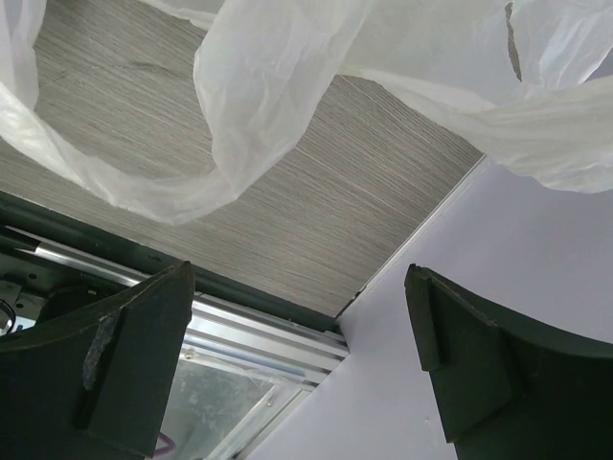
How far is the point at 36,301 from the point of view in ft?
1.16

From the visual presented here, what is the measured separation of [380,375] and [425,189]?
22.4 centimetres

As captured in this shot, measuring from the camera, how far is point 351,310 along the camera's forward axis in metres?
0.51

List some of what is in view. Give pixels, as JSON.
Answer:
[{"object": "bag", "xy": [268, 106]}]

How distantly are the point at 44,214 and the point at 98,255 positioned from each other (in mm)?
62

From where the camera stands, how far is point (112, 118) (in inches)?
11.16

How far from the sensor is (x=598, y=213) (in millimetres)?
311

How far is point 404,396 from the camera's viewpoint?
0.40 metres

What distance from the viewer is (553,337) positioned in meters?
0.08

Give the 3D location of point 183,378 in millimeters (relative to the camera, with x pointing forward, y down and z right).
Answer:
(457, 182, -153)

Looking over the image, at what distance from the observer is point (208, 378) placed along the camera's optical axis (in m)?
0.47

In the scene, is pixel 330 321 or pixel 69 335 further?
pixel 330 321

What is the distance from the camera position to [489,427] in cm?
8.7

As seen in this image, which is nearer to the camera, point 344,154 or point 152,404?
point 152,404

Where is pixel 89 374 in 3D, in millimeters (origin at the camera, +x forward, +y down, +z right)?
(80, 31, -47)

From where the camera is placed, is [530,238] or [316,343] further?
[316,343]

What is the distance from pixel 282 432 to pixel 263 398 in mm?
79

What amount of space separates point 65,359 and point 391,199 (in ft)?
1.10
